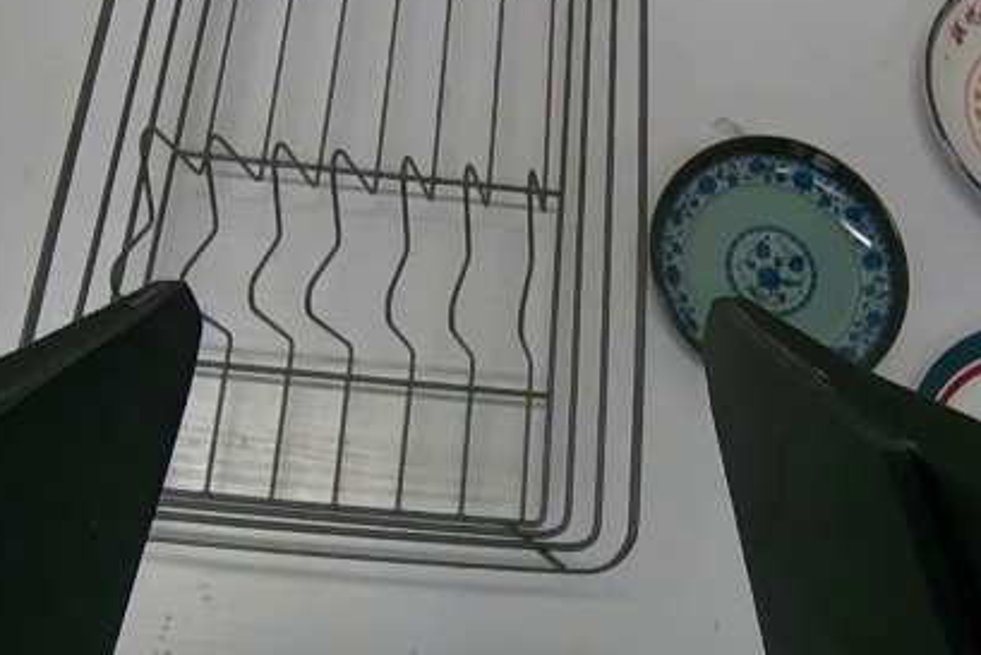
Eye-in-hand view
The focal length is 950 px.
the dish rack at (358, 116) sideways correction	6.8cm to the left
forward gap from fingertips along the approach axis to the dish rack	29.8cm
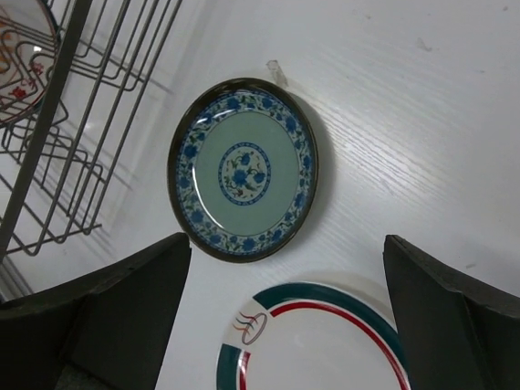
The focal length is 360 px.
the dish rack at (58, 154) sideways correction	28.9cm to the left
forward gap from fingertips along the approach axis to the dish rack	23.3cm
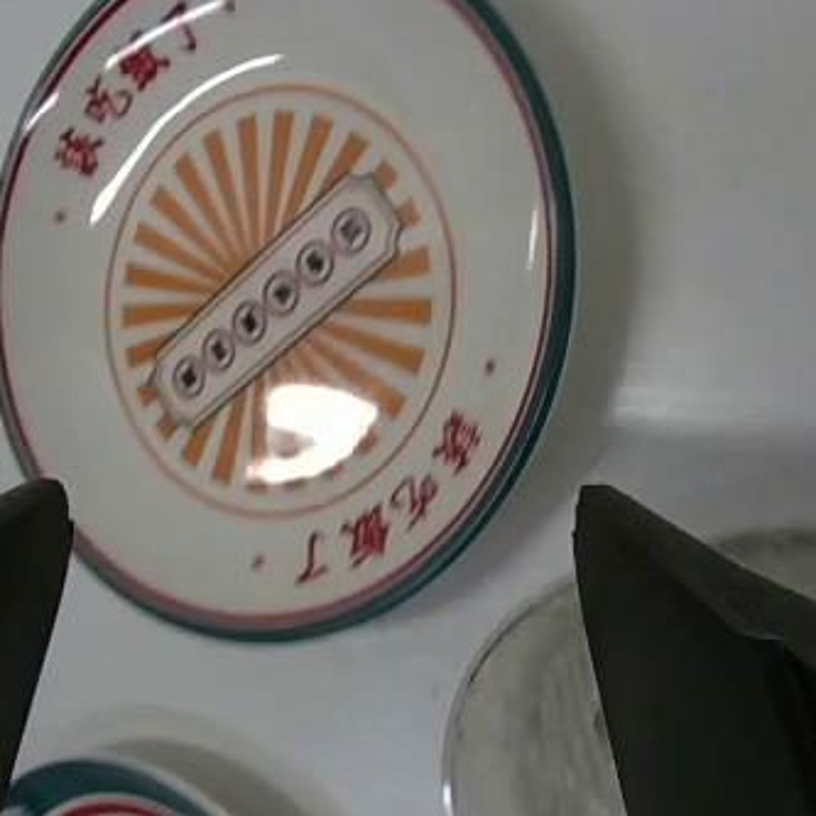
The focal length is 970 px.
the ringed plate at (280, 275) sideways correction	1.7cm to the left
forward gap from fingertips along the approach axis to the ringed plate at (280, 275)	12.2cm
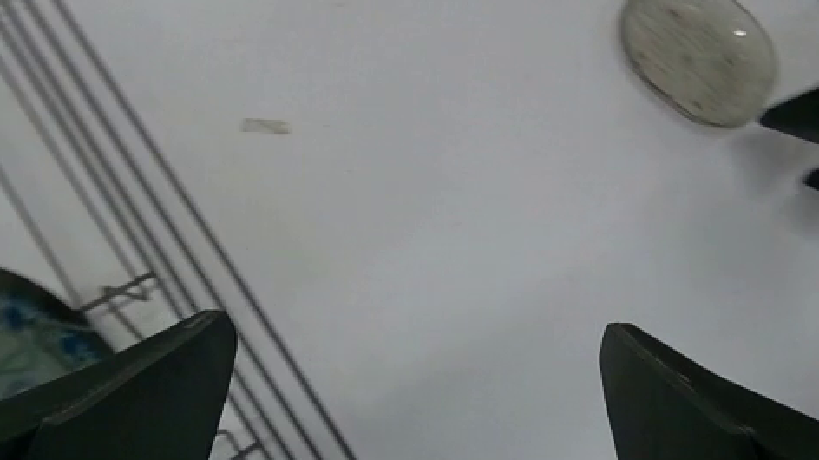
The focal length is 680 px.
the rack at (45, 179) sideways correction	22.5cm to the left
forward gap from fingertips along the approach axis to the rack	19.9cm
